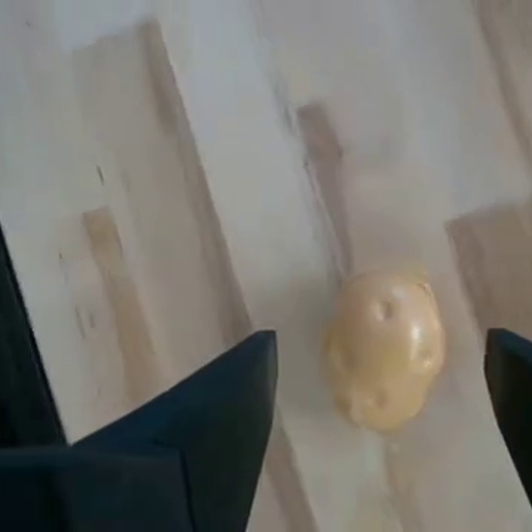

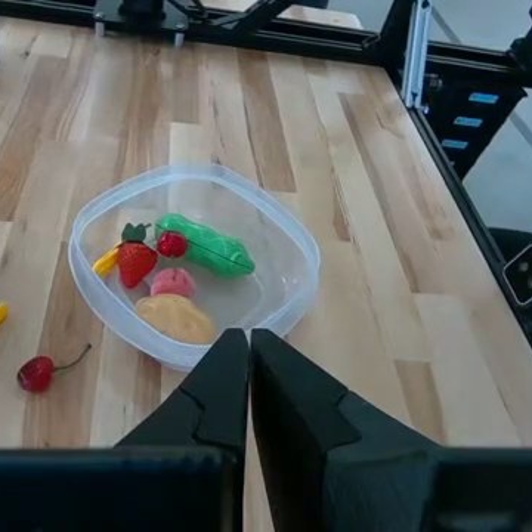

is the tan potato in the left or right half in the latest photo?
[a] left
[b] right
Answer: [a]
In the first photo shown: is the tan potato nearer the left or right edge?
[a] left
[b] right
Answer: [b]
